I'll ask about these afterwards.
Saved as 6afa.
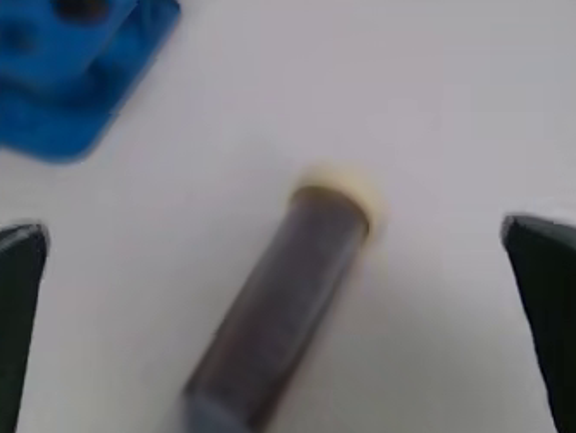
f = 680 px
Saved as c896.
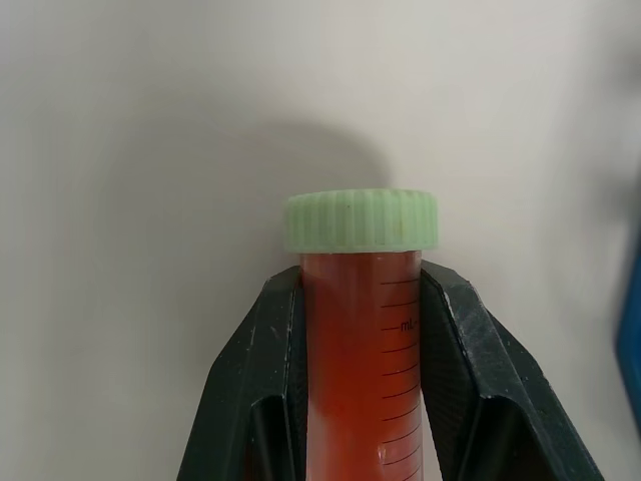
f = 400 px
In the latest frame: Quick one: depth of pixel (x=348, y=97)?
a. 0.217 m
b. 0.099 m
b. 0.099 m
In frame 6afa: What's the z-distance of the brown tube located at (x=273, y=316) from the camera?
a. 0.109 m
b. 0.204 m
b. 0.204 m
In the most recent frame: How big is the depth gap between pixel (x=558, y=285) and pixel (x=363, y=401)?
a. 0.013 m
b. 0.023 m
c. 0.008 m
b. 0.023 m
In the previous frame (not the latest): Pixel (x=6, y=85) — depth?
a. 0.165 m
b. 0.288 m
b. 0.288 m
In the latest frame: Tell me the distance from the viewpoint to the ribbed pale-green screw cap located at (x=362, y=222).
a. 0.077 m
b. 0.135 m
a. 0.077 m
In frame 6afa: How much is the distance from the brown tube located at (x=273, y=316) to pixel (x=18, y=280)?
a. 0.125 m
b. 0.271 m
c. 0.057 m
a. 0.125 m
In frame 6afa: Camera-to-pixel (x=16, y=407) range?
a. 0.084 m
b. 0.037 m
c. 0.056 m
a. 0.084 m
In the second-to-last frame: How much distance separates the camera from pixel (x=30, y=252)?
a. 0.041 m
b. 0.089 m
b. 0.089 m
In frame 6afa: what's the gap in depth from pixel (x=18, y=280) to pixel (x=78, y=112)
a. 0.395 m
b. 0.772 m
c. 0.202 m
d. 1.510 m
c. 0.202 m
